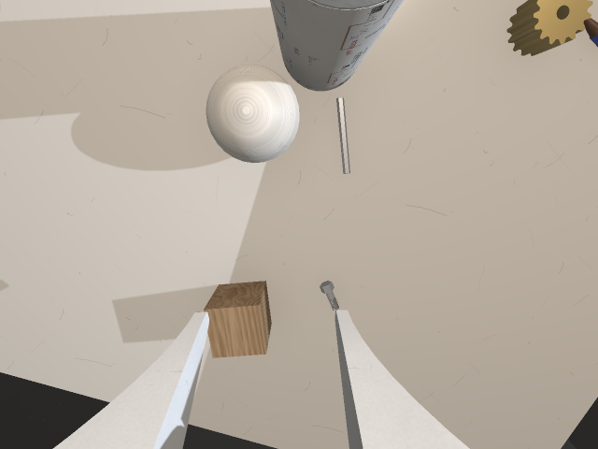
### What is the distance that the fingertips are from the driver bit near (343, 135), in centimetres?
approximately 13.7 centimetres

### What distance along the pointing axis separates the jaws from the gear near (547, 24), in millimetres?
approximately 123 millimetres

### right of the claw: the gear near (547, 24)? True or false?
true

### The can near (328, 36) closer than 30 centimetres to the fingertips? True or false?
true

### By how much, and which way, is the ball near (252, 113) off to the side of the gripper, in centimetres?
1.1 centimetres to the left

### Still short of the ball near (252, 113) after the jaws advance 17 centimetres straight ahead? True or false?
false

